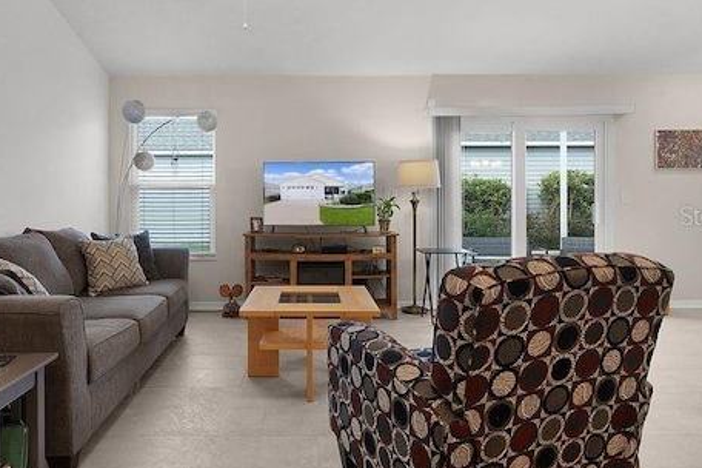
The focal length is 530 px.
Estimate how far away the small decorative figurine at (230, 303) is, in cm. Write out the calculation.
Opposite edges: (231, 284), (231, 318)
Physical size ≈ 32.7 cm
Size in the image = 318 − 284 = 34 px
Distance from the camera = focal length × physical size / size in the image = 530 × 32.7 / 34 = 509.7 cm
